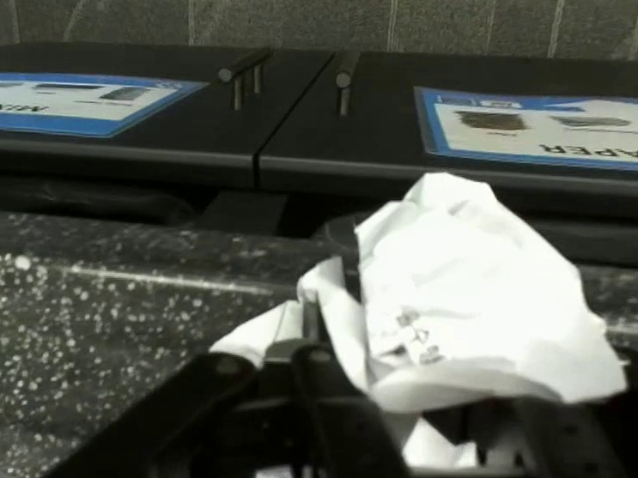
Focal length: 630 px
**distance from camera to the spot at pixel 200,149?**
Estimated at 0.355 m.

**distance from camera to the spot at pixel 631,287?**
Estimated at 0.181 m.

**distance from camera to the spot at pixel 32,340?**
Estimated at 0.187 m.

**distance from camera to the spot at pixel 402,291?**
Estimated at 0.131 m.

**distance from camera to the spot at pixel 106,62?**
Estimated at 0.672 m.

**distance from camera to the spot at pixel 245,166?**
Estimated at 0.346 m.

